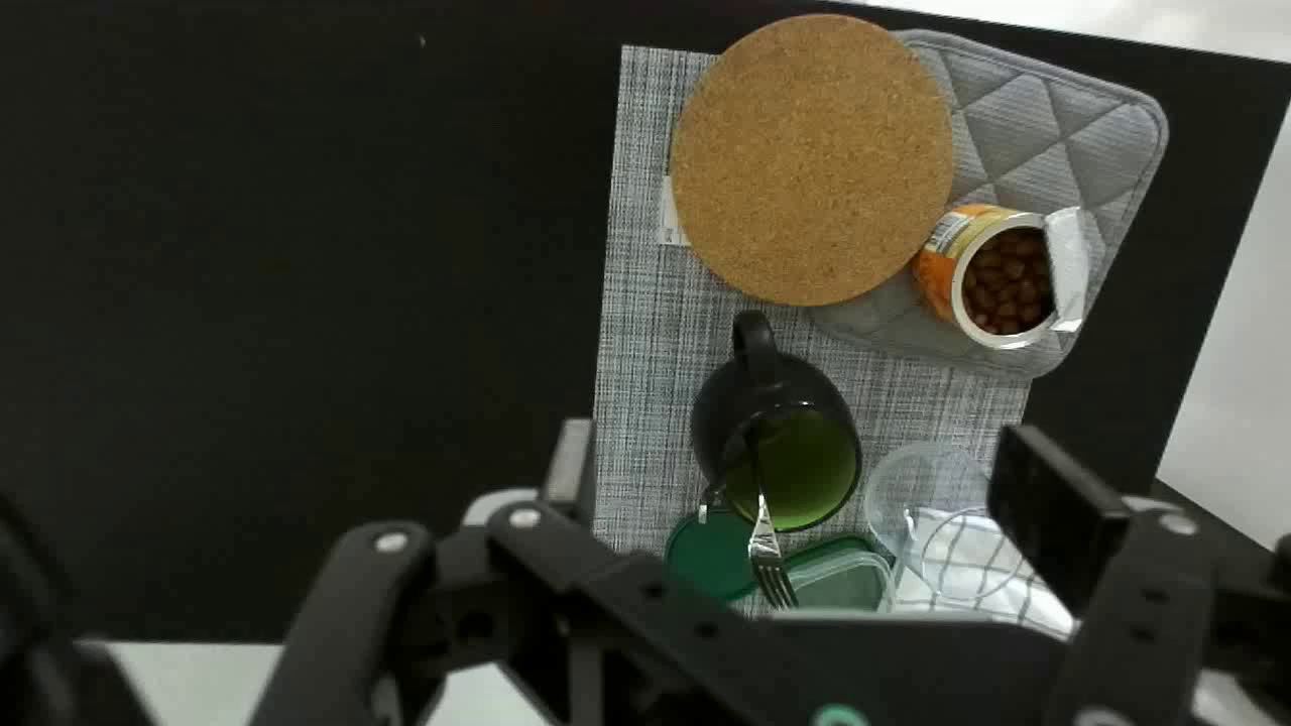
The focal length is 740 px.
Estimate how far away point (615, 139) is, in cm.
47.0
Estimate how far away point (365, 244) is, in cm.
48.0
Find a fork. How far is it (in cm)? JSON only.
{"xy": [764, 546], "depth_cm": 45.7}
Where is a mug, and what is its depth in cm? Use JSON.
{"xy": [769, 401], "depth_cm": 43.0}
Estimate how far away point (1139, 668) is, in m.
0.077
